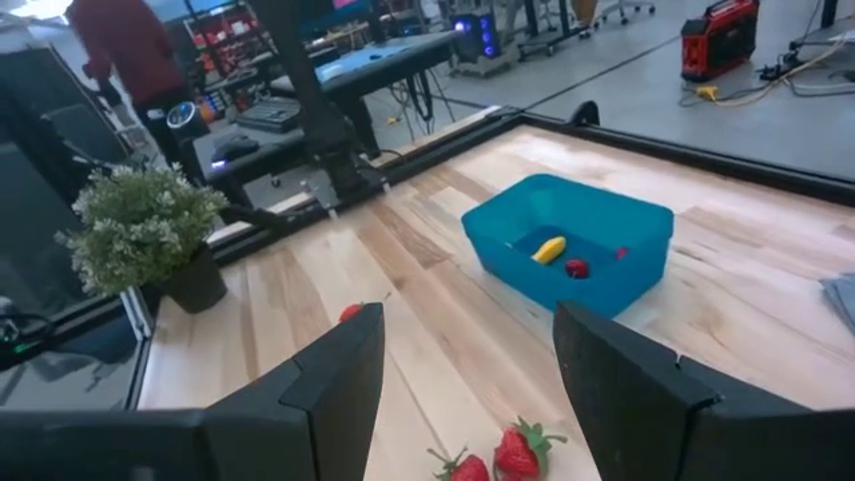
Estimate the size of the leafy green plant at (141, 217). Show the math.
Actual size ≈ 17.5 cm
Endpoints: (97, 292), (172, 167)
Size in pixels = √((172 - 97)² + (292 - 167)²) = 146 px
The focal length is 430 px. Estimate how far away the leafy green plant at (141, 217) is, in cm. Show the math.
Distance = focal length × actual size / size in pixels = 430 × 17.5 / 146 = 51.5 cm
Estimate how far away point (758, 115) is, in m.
2.411
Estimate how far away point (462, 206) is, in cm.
65.5
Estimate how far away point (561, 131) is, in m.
0.769
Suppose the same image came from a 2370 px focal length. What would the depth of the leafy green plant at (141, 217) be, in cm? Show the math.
Distance = focal length × actual size / size in pixels = 2370 × 17.5 / 146 = 284.1 cm
